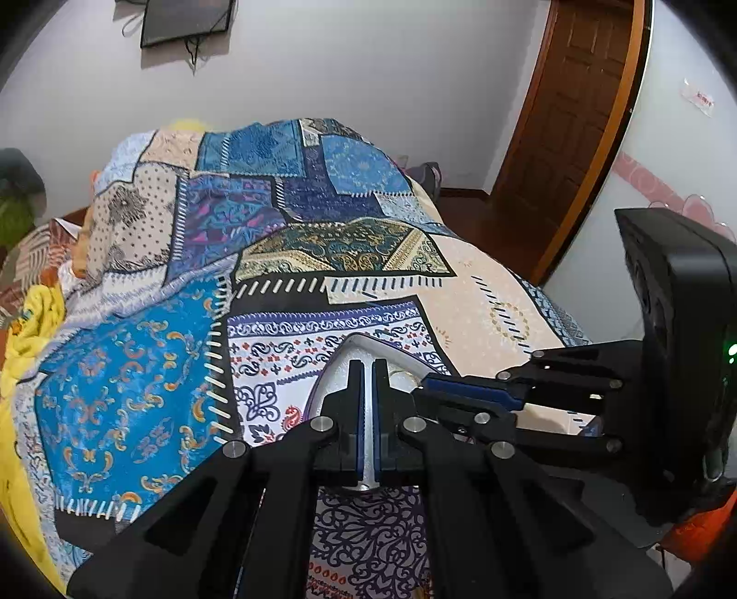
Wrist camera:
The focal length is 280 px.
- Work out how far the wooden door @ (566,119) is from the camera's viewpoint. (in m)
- I'd estimate 1.183 metres.
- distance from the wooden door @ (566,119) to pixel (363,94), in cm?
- Somewhere around 126.3 centimetres.
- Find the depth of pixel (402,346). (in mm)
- Close to 227 millimetres.
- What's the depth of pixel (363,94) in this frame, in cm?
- 119.3 centimetres, roughly.
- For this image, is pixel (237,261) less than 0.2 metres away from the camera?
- Nope.
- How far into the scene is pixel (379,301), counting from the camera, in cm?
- It's about 25.6 centimetres away.
